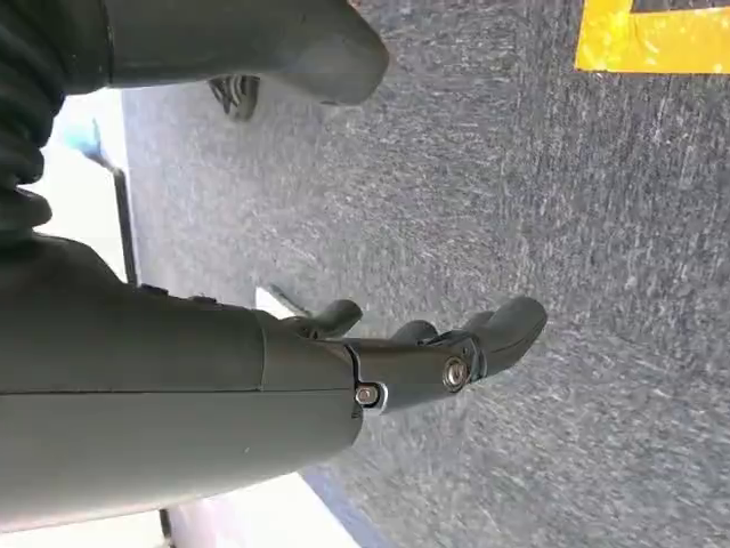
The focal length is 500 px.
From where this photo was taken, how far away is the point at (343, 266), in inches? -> Depth: 46.0in.
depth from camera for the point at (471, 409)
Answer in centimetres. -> About 89.0cm from the camera.
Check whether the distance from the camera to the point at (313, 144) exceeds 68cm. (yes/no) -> yes
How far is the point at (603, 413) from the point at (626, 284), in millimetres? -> Somewhere around 194mm.
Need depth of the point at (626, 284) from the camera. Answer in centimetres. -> Looks like 61.4cm.
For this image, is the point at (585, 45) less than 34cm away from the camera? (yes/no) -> no
